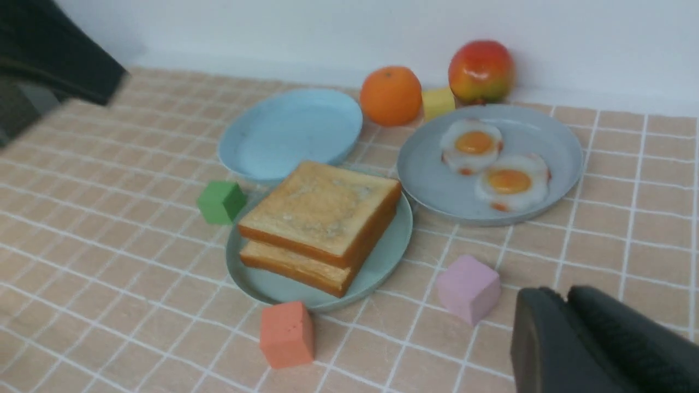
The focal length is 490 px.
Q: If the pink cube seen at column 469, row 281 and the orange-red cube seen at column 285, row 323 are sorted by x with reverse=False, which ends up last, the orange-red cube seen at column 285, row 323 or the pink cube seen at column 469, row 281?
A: The pink cube
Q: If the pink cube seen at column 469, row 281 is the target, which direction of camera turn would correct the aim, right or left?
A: Right
